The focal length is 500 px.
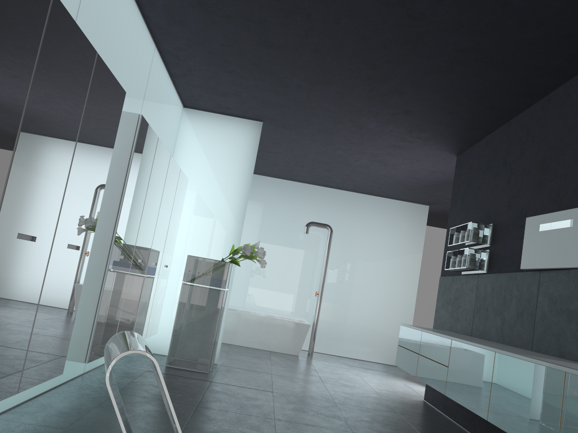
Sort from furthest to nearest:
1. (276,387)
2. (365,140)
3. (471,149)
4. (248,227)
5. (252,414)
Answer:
1. (248,227)
2. (365,140)
3. (471,149)
4. (276,387)
5. (252,414)

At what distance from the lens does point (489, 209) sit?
634cm

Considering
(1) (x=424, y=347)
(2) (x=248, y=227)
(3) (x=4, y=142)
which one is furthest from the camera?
(2) (x=248, y=227)

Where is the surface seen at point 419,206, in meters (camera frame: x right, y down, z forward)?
(3.05, -0.50, 11.75)

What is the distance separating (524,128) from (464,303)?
2.30m

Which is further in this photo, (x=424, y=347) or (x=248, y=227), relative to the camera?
(x=248, y=227)

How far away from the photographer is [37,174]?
2.79 meters

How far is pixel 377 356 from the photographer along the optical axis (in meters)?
11.3

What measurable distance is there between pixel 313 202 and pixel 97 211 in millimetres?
8108

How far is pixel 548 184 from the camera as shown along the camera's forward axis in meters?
5.03

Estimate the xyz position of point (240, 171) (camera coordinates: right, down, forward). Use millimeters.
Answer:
(-747, -872, 7743)

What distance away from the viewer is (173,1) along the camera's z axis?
483cm

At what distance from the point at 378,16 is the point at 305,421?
392 centimetres

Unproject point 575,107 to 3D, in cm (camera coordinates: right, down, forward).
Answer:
(275, -115, 480)

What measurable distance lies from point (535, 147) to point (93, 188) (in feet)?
14.8

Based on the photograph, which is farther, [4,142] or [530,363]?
[530,363]

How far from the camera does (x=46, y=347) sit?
3314 mm

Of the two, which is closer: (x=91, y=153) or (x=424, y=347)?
(x=91, y=153)

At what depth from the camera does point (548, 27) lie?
165 inches

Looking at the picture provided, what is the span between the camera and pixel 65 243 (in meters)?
3.32

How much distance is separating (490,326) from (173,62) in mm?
4937

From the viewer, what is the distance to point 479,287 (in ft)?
20.3

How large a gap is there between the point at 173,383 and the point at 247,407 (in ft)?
3.39
